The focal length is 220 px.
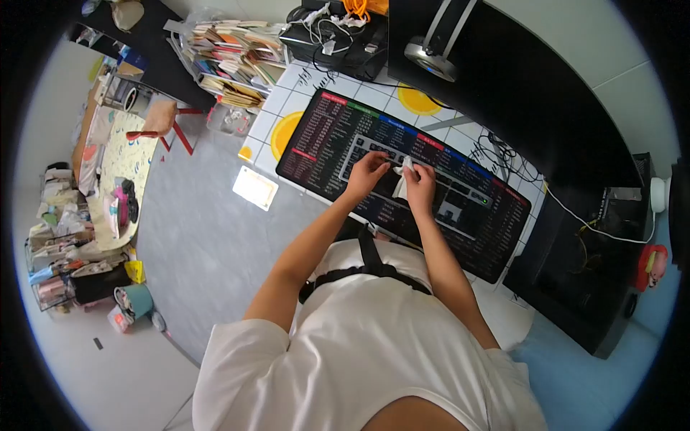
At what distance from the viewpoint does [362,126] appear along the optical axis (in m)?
0.578

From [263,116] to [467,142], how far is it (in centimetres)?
62.4

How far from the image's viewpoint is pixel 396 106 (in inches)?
22.33

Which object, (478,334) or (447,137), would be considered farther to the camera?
(447,137)

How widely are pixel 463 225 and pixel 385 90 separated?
1.459 feet

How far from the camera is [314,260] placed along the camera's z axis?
39.2 cm

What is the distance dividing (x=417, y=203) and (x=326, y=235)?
0.187m

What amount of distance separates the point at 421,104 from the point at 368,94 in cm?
15.6

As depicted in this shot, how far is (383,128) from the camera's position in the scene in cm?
57.3

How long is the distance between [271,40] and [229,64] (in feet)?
1.844

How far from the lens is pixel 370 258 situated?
0.394 meters

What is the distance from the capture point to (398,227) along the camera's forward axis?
1.938 feet

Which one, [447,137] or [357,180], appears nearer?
[357,180]

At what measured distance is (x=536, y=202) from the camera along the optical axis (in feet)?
1.687

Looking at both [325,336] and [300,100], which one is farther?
[300,100]

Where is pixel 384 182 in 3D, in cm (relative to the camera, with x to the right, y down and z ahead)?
(8.0, -8.3, 57.1)

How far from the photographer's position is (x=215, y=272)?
5.295 feet

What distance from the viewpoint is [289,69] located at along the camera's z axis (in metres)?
0.608

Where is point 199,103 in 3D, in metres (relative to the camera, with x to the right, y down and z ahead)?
(-1.235, -0.888, 1.291)

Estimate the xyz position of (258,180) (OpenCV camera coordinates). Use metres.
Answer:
(-1.787, -0.638, 3.853)

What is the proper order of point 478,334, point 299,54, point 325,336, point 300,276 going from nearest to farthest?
point 325,336 → point 478,334 → point 300,276 → point 299,54

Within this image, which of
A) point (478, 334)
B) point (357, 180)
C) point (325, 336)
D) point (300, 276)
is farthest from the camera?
point (357, 180)

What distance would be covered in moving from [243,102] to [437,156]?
104.9cm
